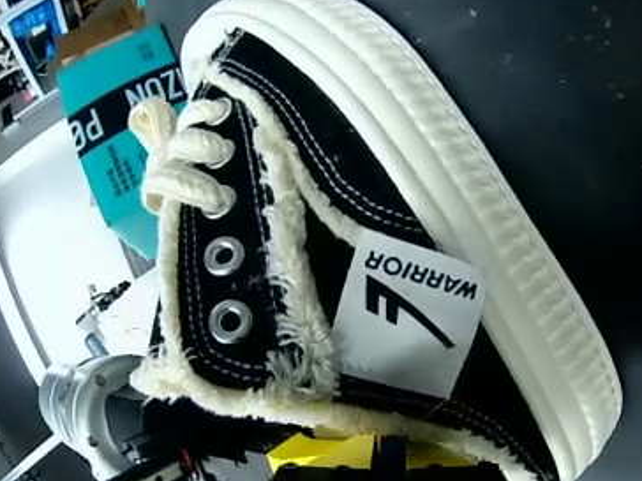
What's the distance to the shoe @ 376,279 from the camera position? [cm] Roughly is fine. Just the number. 9
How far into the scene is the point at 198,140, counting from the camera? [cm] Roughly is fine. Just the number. 11
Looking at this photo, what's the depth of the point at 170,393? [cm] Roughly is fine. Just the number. 9
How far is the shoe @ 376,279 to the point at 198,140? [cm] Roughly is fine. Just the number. 7
